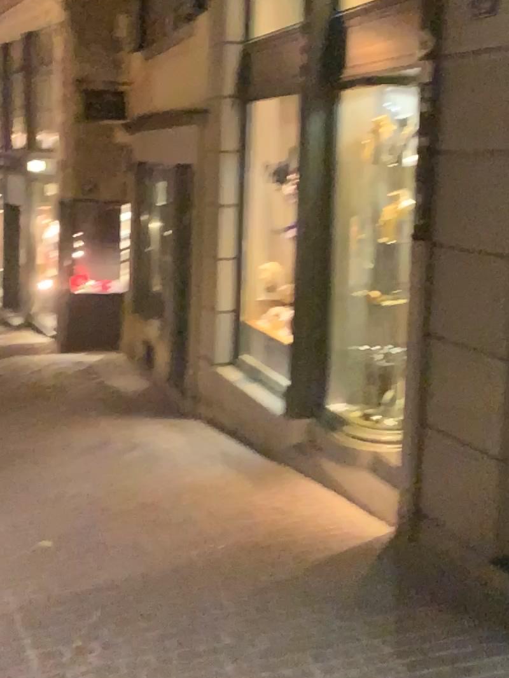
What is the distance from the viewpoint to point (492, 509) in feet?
15.8

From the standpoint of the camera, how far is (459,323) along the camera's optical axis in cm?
492

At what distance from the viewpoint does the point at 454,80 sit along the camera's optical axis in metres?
4.72

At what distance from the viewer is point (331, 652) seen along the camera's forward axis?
156 inches

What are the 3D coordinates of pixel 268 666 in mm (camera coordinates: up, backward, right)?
(-1207, -3830, 57)

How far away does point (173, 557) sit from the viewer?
5.07 meters

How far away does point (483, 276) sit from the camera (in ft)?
15.5

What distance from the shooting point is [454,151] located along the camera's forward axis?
480cm

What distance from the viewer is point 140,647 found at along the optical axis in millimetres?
4024

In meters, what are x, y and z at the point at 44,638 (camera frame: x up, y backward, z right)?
(-1.17, -4.13, -0.82)

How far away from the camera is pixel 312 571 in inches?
191
